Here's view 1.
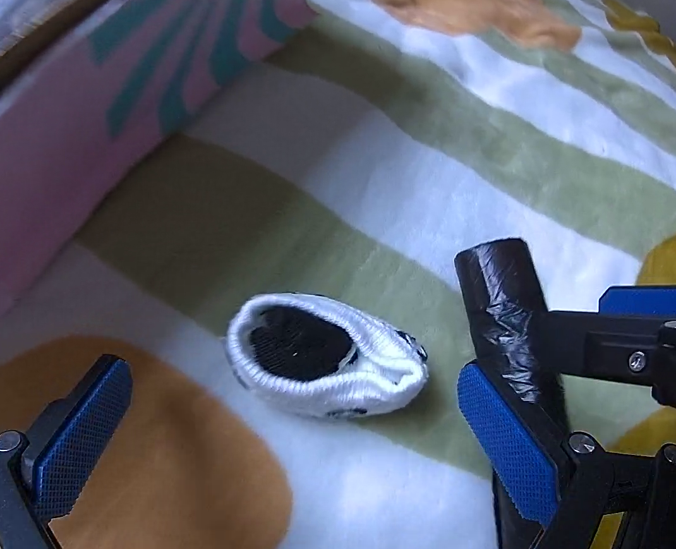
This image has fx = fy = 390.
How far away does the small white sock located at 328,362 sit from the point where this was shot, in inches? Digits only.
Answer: 4.6
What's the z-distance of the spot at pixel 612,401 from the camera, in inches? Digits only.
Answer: 6.1
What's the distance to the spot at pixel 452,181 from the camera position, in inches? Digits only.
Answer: 7.8
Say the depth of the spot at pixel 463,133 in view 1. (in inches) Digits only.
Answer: 8.4
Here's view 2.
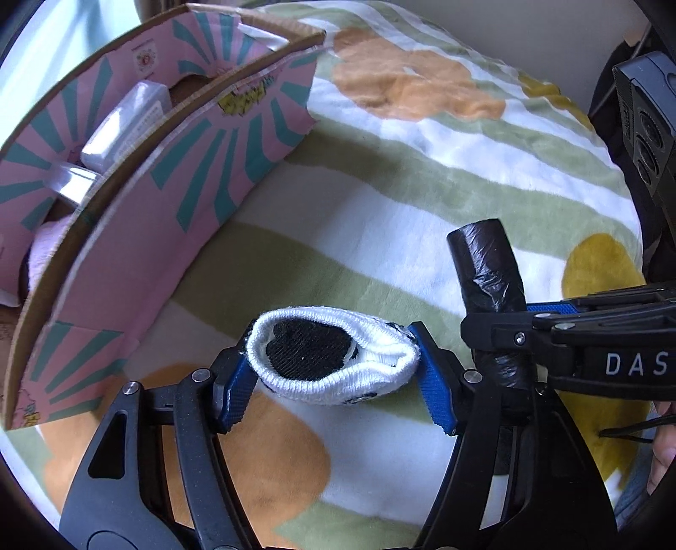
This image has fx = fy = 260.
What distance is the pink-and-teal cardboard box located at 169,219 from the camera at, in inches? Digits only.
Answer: 4.6
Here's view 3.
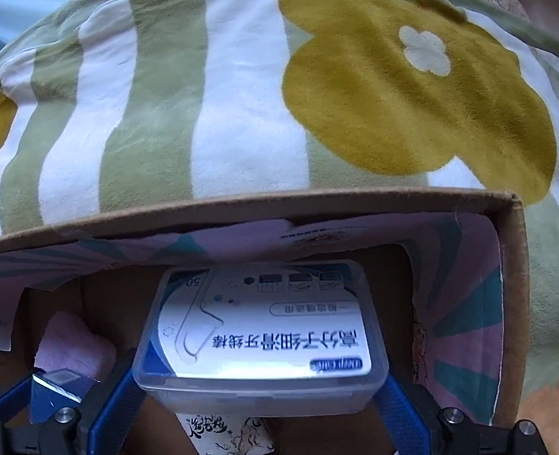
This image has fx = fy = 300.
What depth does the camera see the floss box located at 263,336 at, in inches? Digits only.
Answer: 3.6
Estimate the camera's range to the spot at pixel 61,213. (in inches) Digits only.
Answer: 7.1
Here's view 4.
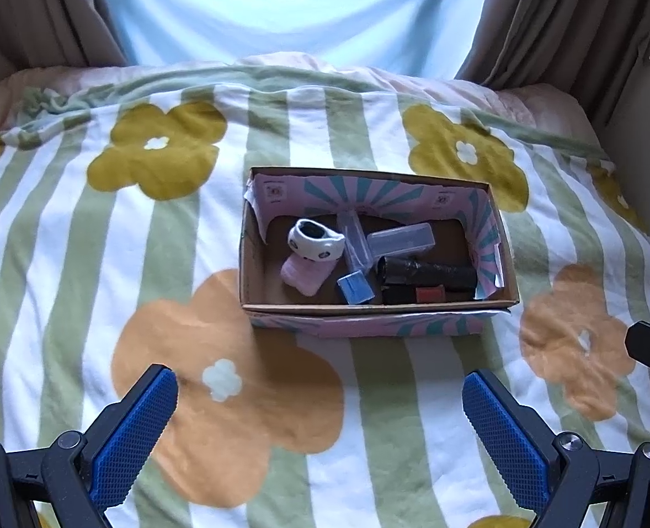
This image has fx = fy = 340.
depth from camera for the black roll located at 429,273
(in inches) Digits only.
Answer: 16.9
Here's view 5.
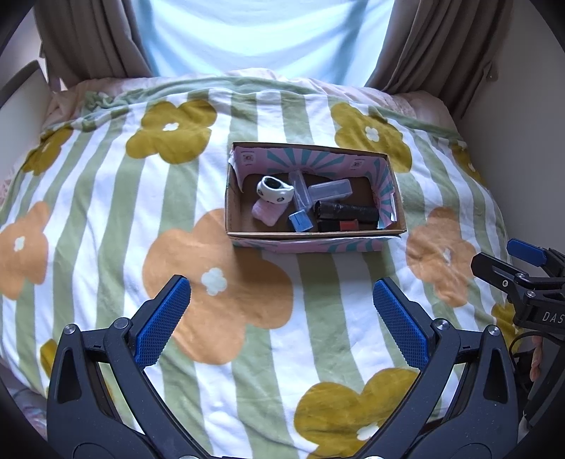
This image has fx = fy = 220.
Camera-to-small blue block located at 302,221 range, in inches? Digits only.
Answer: 16.2
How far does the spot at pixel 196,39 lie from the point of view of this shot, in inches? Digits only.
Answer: 25.7
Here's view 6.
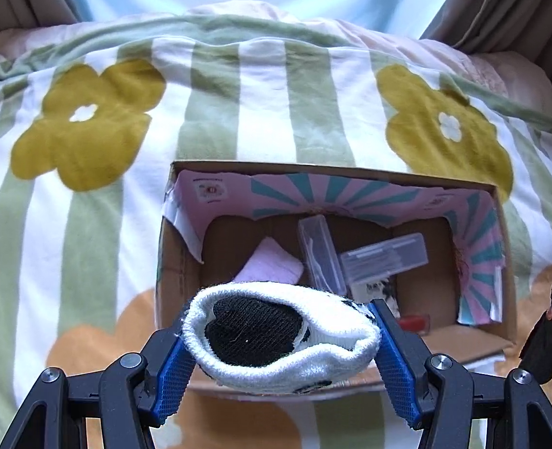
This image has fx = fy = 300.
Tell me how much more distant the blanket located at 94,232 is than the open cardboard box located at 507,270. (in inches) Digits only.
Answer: 2.7
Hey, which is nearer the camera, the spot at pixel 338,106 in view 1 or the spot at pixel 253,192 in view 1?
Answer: spot at pixel 253,192 in view 1
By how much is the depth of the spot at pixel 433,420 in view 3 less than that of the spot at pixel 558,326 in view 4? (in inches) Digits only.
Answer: 15.1
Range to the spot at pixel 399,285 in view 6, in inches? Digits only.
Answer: 12.2
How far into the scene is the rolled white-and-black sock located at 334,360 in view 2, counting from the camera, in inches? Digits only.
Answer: 3.5
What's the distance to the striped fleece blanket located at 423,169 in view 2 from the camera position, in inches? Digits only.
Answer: 8.6
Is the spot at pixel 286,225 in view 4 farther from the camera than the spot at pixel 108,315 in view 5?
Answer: Yes
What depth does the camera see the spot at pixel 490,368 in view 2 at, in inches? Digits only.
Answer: 4.1
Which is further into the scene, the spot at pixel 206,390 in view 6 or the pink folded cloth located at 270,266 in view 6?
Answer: pink folded cloth located at 270,266 in view 6
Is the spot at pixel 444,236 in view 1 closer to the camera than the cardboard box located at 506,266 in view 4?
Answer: Yes
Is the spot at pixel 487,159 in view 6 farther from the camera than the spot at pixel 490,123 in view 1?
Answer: Yes
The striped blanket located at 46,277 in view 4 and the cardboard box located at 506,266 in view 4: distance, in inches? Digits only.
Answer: 24.9
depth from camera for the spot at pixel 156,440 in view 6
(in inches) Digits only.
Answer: 8.7
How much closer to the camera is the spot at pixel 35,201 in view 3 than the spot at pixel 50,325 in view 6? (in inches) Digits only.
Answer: 2.5
